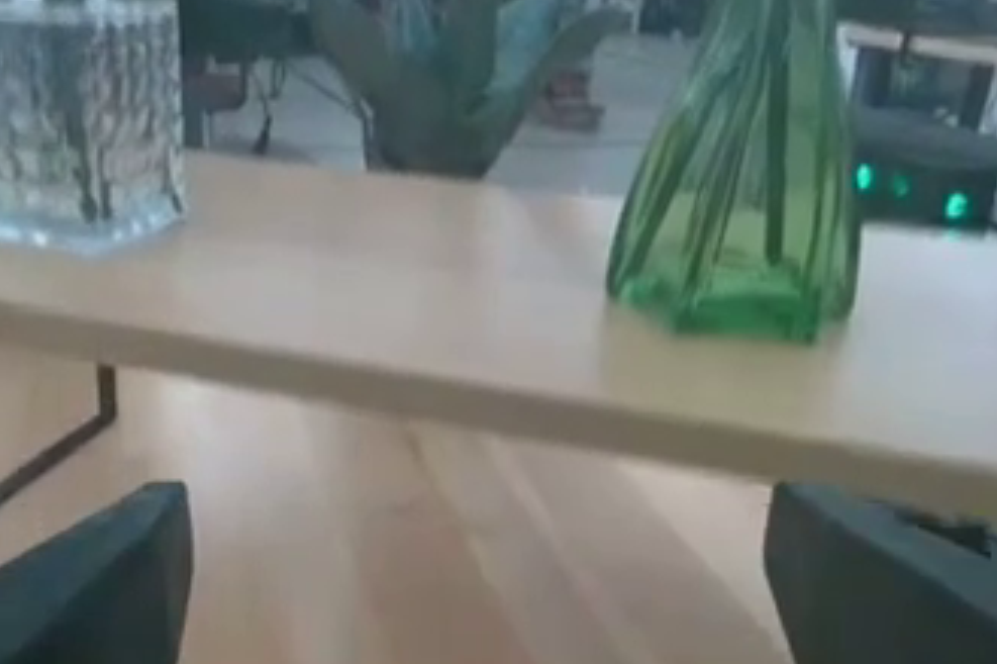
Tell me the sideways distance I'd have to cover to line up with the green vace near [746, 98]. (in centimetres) right: 7.4 centimeters
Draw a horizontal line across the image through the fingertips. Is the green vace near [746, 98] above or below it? above
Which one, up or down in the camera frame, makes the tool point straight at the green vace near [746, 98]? up
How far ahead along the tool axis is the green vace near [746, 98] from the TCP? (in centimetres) 15.9 centimeters
